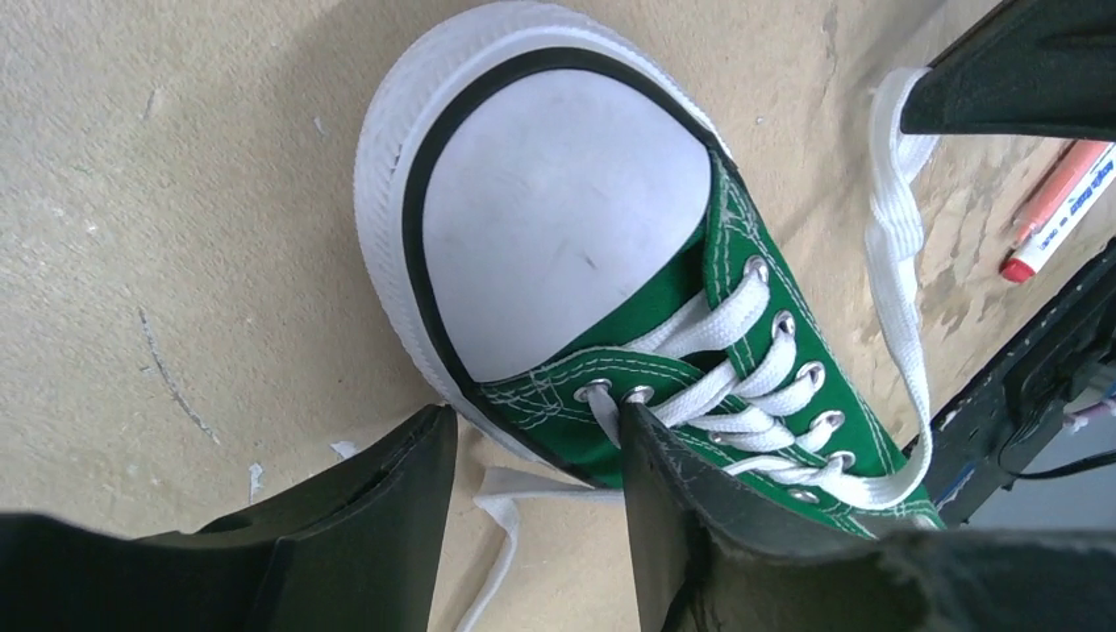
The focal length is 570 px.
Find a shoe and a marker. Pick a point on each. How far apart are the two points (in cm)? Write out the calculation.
Shoe: pixel (587, 289), depth ≈ 11.6 cm
Marker: pixel (1028, 257), depth ≈ 27.0 cm
Offset in the image plane ≈ 22.0 cm
Depth offset = 27.0 − 11.6 = 15.4 cm
Distance = √(offset in the image plane² + depth offset²) = √(22.0² + 15.4²) = 26.9 cm
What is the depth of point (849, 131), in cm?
19.2
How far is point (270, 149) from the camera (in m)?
0.12
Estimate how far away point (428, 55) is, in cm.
9.7
